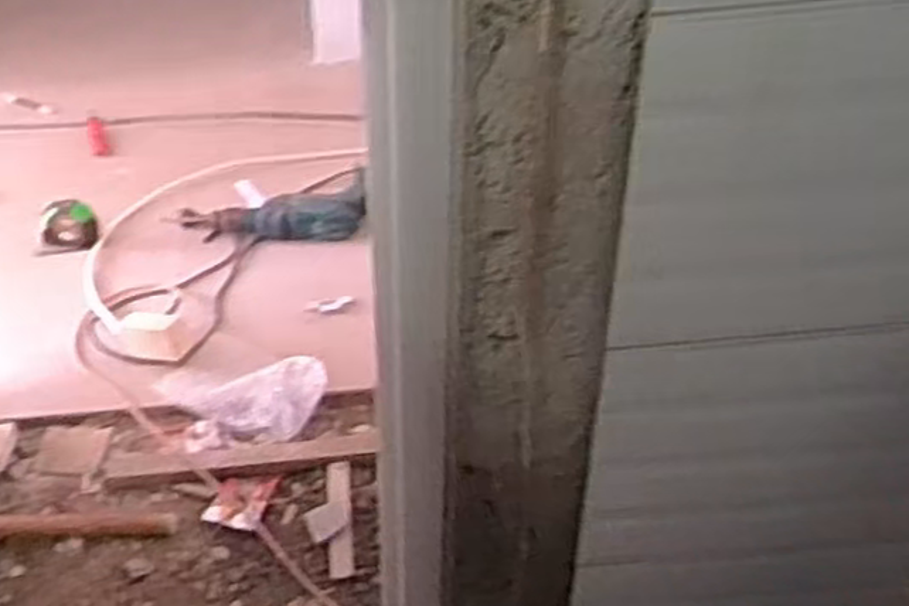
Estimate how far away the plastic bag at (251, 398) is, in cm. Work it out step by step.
Edges: (156, 394), (328, 374)
Real size ~ 24.2 cm
Size in the image = sqrt((328 - 156)**2 + (394 - 374)**2) = 173 px
Focal length ~ 1020 px
Depth = focal length * real size / size in the image = 1020 * 24.2 / 173 = 142.7 cm
